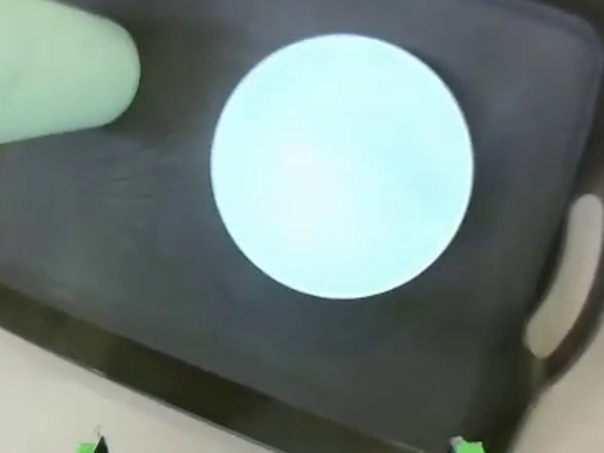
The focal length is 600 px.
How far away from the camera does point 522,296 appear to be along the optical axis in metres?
0.295

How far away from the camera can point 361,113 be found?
25.8 centimetres

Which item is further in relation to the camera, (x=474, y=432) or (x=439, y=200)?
(x=474, y=432)

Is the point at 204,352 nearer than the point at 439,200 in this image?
No

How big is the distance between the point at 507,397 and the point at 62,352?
269mm

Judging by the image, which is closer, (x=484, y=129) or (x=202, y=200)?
(x=484, y=129)

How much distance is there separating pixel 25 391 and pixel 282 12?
325 mm

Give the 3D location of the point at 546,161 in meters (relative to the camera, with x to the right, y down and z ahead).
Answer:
(0.121, -0.034, 0.282)

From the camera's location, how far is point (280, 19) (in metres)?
0.307

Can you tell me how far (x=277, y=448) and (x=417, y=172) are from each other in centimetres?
17.5

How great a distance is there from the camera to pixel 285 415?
33.8 cm

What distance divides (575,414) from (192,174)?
25.2cm

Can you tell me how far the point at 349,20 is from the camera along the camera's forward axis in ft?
0.976

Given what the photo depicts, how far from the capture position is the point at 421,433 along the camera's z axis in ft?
1.060

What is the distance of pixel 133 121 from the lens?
339 millimetres

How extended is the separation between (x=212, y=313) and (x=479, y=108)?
0.614ft

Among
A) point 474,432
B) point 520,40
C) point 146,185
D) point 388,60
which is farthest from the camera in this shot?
point 146,185

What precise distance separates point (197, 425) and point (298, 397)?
77 millimetres

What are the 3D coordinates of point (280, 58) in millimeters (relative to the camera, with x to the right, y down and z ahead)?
(-9, -73, 254)

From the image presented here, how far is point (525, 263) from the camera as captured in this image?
292 mm

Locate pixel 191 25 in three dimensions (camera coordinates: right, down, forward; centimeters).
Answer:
(-6.0, -11.3, 32.1)

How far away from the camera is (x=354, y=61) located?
0.817ft

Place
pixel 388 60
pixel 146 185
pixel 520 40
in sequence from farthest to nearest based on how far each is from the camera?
pixel 146 185 > pixel 520 40 > pixel 388 60
